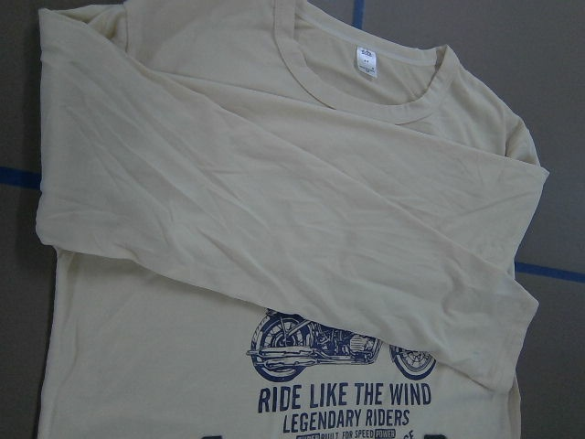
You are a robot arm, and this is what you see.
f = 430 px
Operator: Let me know the depth of the spot at (521,149). [inches] Roughly is fine. Don't use digits.
Robot: Seventeen inches
Operator: Estimate the camera's range to the spot at (265,373). [inches] Roughly is fine. Don't use digits.
Robot: Twelve inches
Operator: The spot at (219,397) is it farther from camera than the spot at (18,361)? True or false?
Robot: True
Operator: Okay, the spot at (87,139) versus the spot at (316,265): which one's closer to the camera?
Robot: The spot at (87,139)
Operator: Measure the spot at (316,265) to the spot at (521,149), straight line. [inches] Roughly is fine. Don't use digits.
Robot: Eleven inches
Operator: How far away does the spot at (102,234) sit from the point where this was shot, in inches? Roughly is fine. Don't use digits.
Robot: Eleven inches
